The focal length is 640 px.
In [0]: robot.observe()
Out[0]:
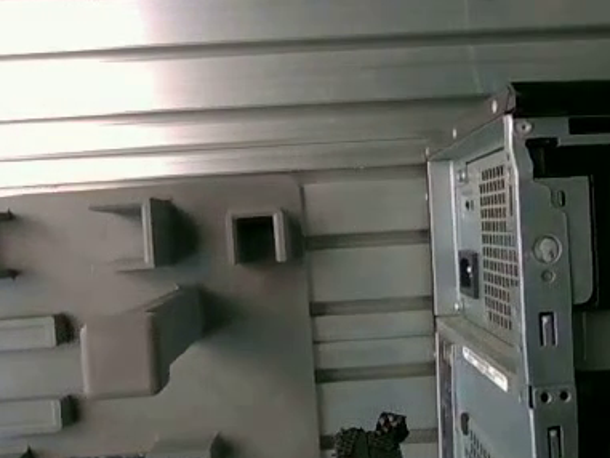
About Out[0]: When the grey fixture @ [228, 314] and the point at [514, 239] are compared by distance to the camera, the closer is the point at [514, 239].
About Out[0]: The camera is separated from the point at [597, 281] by 21 centimetres.
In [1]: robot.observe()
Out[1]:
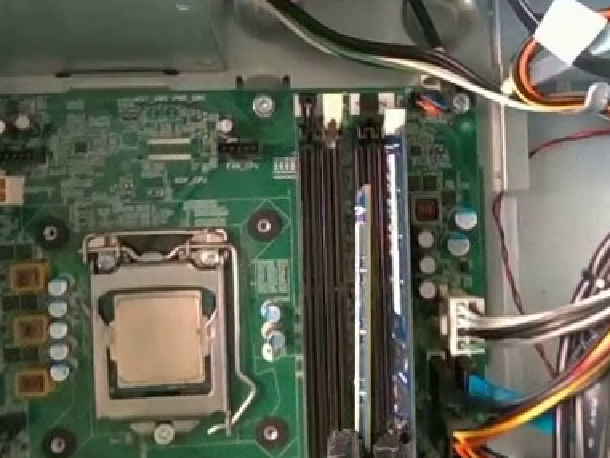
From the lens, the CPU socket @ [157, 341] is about 23 centimetres away.
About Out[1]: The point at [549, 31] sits 17 centimetres from the camera.
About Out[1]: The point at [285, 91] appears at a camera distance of 23 centimetres.
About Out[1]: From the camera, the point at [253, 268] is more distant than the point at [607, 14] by 5 centimetres.
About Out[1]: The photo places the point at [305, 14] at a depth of 22 centimetres.
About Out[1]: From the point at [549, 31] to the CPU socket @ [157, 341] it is 16 centimetres.
